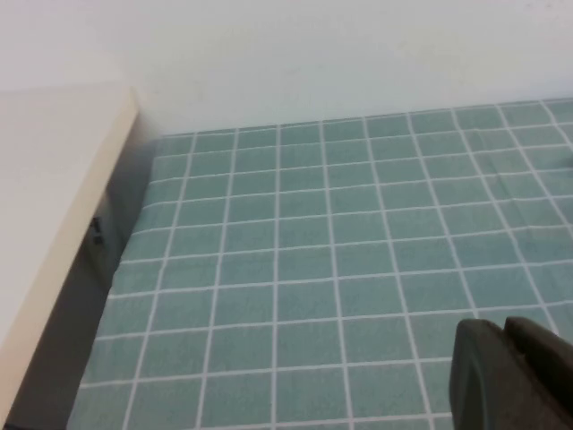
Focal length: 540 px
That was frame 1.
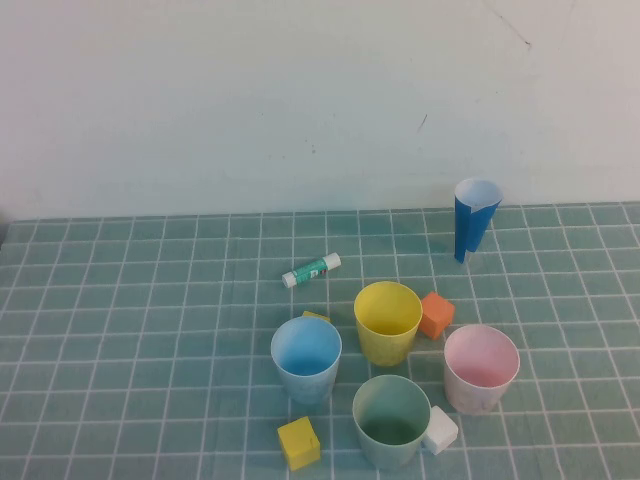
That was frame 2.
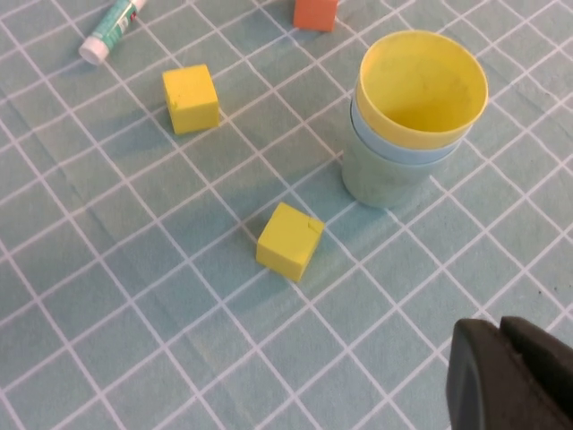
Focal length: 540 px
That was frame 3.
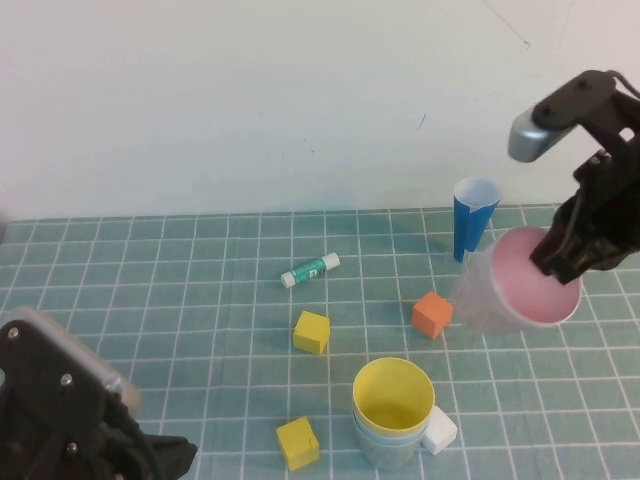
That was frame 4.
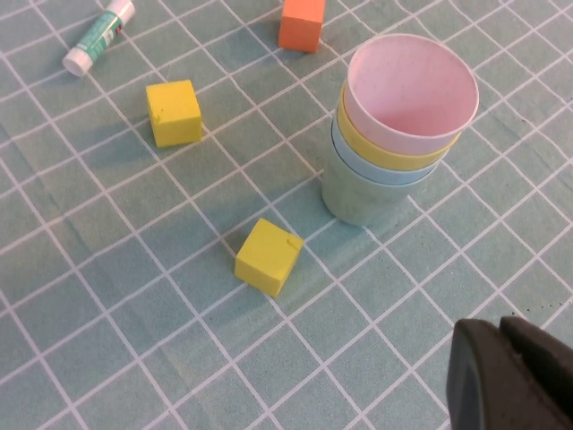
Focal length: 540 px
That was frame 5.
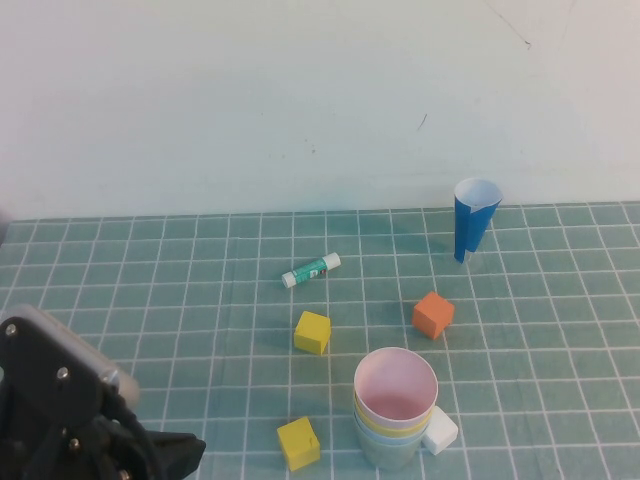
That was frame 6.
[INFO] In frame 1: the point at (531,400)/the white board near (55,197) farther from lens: The white board near (55,197)
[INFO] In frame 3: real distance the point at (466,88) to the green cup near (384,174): 0.07 m
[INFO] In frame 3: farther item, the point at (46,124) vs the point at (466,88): The point at (46,124)
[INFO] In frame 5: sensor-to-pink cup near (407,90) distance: 0.36 m
